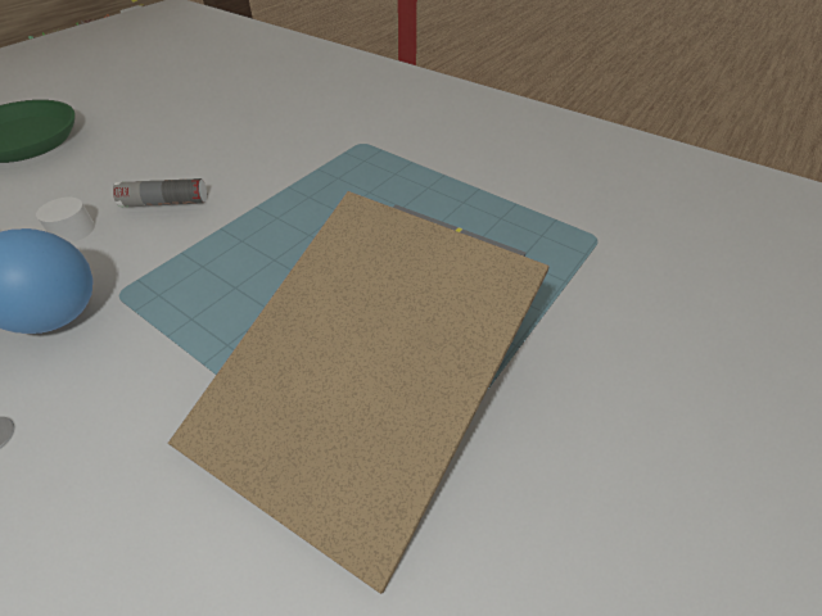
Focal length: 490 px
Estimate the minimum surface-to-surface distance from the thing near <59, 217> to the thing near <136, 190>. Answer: 2.2cm
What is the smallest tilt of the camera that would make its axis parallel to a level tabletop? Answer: 47°
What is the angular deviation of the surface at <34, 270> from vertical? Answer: 41°
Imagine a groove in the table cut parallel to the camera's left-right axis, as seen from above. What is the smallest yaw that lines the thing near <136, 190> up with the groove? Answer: 5°
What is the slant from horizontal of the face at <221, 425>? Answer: 19°
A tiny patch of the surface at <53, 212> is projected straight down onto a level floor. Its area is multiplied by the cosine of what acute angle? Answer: 0°
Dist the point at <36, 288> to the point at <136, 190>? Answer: 14.7cm
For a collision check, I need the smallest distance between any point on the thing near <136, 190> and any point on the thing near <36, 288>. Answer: 8.7cm
